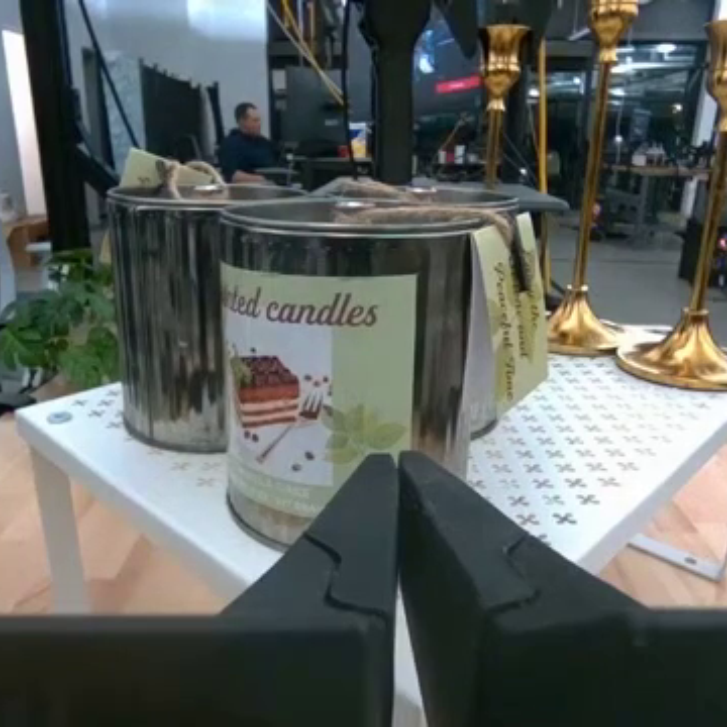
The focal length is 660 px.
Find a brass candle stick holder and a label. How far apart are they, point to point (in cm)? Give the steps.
Brass candle stick holder: at (685, 362), depth ≈ 31.6 cm
Label: at (322, 332), depth ≈ 15.6 cm
Difference in the image plane ≈ 17.3 cm
Depth difference = 31.6 - 15.6 = 16.0 cm
Straight-line distance = √(difference in the image plane² + depth difference²) = √(17.3² + 16.0²) = 23.6 cm
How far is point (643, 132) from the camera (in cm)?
551.7
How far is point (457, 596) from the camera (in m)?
0.070
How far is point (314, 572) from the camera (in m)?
0.066
